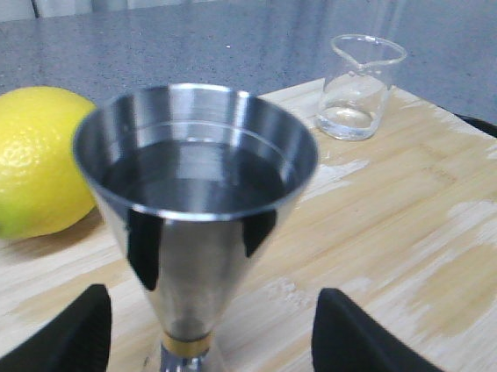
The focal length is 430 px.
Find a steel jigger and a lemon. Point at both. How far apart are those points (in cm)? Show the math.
Steel jigger: at (195, 170), depth: about 9.9 cm
Lemon: at (19, 186), depth: about 17.7 cm
Offset in the image plane: about 7.5 cm
Depth offset = 17.7 - 9.9 = 7.8 cm
Straight-line distance = sqrt(offset in the image plane^2 + depth offset^2) = sqrt(7.5^2 + 7.8^2) = 10.8 cm
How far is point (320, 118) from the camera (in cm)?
32.9
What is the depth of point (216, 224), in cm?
6.9
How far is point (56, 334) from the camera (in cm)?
8.6
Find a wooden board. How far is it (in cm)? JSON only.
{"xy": [392, 225], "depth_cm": 24.5}
